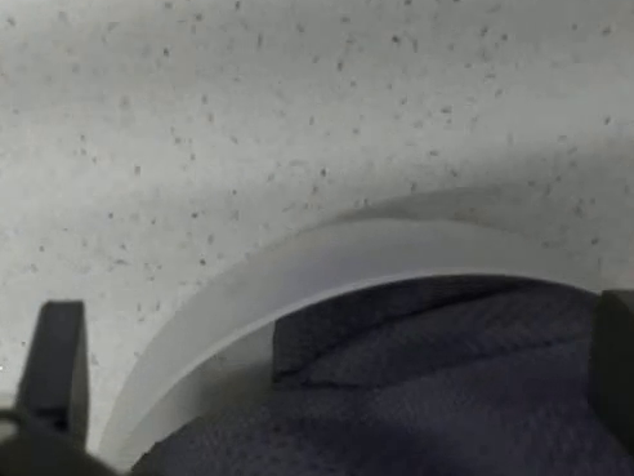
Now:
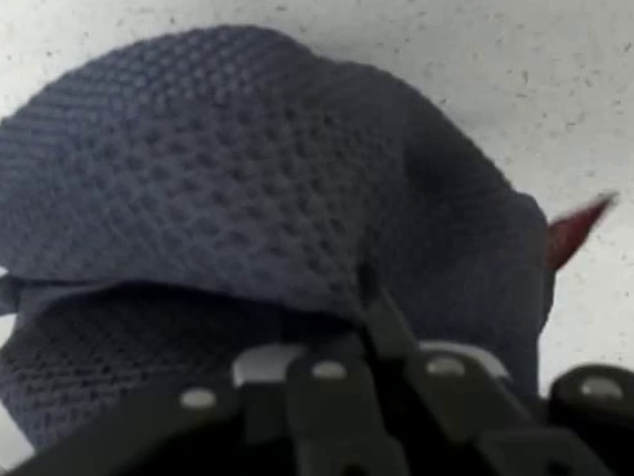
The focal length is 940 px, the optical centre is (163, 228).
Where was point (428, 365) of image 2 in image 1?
on the gripper
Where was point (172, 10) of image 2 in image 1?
[322, 158]
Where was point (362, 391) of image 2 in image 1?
on the gripper
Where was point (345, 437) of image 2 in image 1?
on the gripper
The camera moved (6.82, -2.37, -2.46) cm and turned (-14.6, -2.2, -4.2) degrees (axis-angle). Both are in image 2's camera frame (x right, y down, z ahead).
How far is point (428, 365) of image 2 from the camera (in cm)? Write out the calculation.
In image 1: it moves with the camera, so can't triangulate
Estimated depth ≈ 12.6 cm
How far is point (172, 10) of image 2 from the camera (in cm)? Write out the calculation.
In image 1: (322, 158)
Lens distortion: small
With the camera's turn undone = (322, 158) rotated by (14.6, 2.2, 4.2) degrees = (383, -80)
Shift in x = 383 - 172 = 211 px
Pixels from centre = 383 - 163 = 220 px
Depth = (focal length · move right - pixels from centre · move ahead) / shift = (940 · 6.82 - 220 · (-2.46)) / 211 = (6410.8 - (-541.2)) / 211 = 6952 / 211 = 32.9 cm
